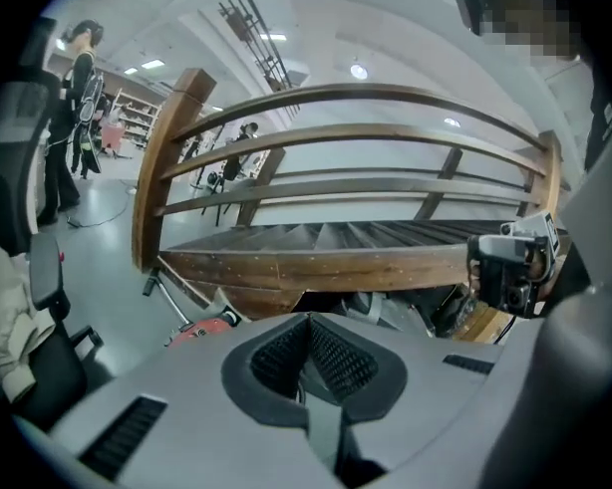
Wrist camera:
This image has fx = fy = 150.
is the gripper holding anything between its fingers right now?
No, nothing is clearly gripped between the fingers.
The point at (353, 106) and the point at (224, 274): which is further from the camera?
point at (353, 106)
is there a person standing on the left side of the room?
Yes, a person in dark clothes is standing on the left.
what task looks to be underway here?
It's unclear, but someone seems to be holding a black and silver device near a wooden railing, maybe operating or setting up equipment.
